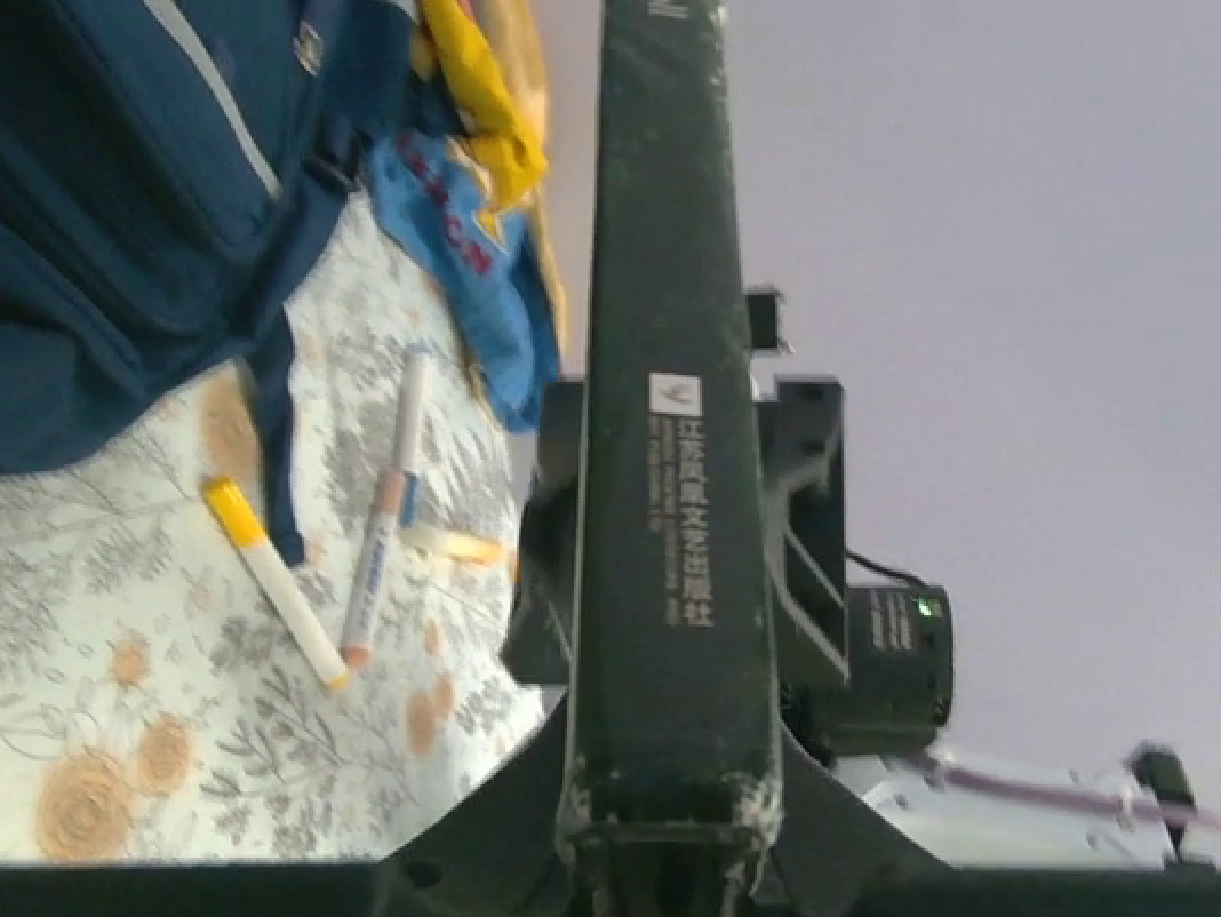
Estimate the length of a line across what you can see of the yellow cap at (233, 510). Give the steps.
Real span ~ 3.1 cm
Edges: (213, 480), (255, 543)
Span in pixels = sqrt((255 - 213)**2 + (543 - 480)**2) = 76 px
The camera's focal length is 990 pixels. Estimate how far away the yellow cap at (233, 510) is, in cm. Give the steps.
Distance from the camera = focal length * real span / span in pixels = 990 * 3.1 / 76 = 40.4 cm
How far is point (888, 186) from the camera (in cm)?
79.4
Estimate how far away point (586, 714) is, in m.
0.068
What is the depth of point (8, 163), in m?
0.222
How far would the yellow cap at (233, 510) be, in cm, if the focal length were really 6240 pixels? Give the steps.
Distance from the camera = focal length * real span / span in pixels = 6240 * 3.1 / 76 = 254.5 cm
